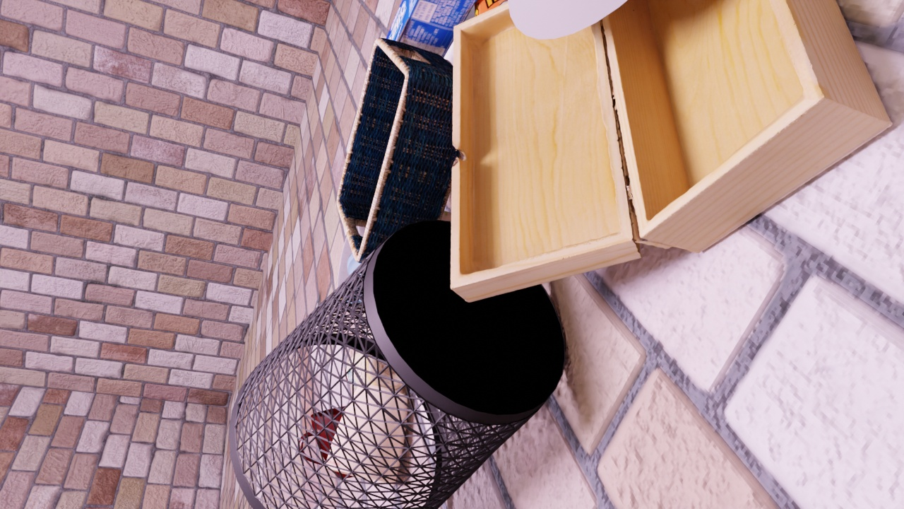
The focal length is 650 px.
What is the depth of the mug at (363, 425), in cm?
79.0
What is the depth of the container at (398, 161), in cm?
63.1
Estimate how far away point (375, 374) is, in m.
0.839
